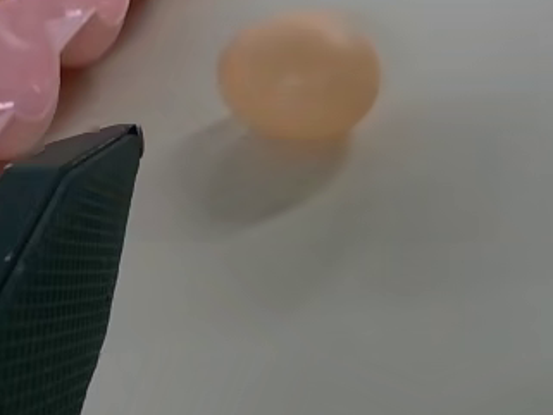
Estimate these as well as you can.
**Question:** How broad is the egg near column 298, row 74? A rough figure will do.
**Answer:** 46 millimeters

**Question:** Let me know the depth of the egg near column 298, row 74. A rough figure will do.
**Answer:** 184 millimeters

